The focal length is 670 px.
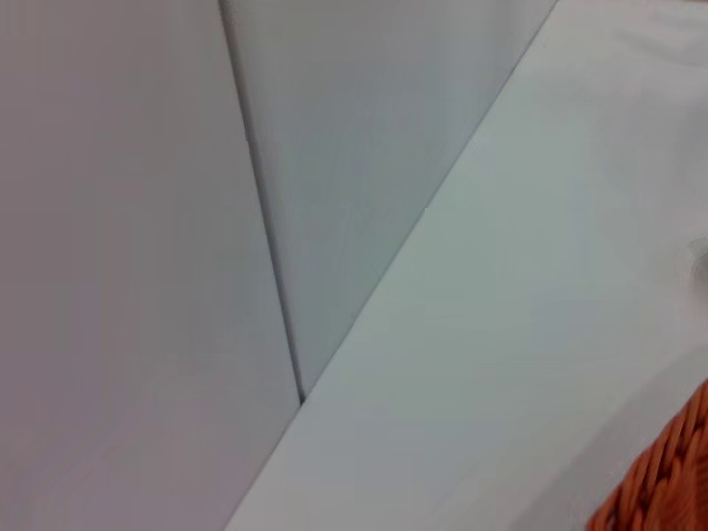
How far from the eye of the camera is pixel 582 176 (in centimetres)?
49.5

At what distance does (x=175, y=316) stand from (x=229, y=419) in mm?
79

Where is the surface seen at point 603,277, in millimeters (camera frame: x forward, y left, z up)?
(424, -161, -5)

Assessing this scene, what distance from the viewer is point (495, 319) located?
40.6 centimetres

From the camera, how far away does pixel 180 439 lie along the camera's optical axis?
0.26m

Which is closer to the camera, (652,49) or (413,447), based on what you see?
(413,447)

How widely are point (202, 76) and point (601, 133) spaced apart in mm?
401

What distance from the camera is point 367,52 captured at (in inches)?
12.64

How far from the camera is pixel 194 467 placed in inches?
11.09

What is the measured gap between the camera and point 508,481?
0.33 m

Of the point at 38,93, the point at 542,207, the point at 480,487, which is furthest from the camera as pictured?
the point at 542,207

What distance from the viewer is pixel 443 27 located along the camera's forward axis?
408mm

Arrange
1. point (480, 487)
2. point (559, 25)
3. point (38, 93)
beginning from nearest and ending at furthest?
point (38, 93), point (480, 487), point (559, 25)

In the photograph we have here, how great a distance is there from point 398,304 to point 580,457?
0.445ft

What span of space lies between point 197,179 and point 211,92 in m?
0.03

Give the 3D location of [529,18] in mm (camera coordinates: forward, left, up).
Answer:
(589, -158, 217)

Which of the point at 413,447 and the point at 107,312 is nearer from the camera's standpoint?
the point at 107,312

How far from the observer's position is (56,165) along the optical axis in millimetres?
174

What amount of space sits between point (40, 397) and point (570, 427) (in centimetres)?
26.2

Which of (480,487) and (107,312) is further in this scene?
(480,487)

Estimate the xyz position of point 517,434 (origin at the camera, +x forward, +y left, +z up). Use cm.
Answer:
(35.1, -8.8, -8.6)

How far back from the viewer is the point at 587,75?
0.59 meters

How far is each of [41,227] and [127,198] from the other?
3.0cm
